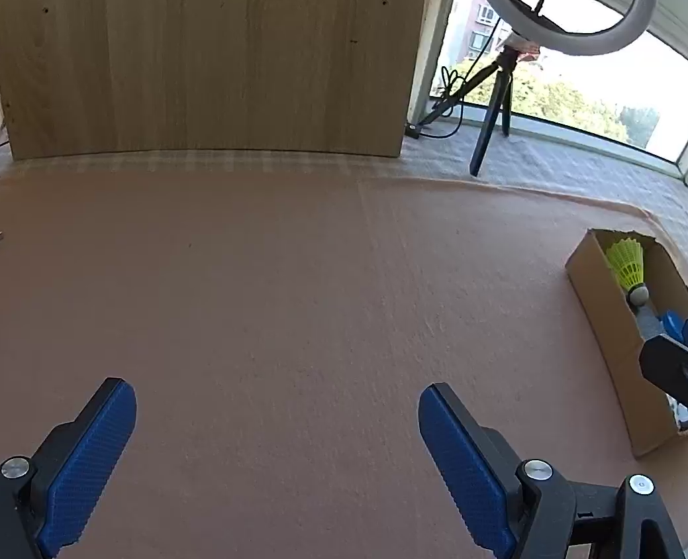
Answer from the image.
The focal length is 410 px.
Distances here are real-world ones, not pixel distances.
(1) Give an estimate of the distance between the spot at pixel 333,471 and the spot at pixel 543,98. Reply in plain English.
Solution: 33.0 inches
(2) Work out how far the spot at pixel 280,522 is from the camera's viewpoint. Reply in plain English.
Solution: That's 9.8 inches.
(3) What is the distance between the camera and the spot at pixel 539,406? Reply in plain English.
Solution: The camera is 13.5 inches from the spot at pixel 539,406.
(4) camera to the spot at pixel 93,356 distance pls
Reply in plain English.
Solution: The depth is 11.7 inches.
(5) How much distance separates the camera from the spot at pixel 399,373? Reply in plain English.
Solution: 13.6 inches, roughly.
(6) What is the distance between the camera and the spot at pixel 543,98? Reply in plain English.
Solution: Maybe 29.6 inches.
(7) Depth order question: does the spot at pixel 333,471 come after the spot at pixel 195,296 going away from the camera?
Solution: no
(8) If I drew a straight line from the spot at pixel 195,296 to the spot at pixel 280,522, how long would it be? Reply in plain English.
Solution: About 8.4 inches.
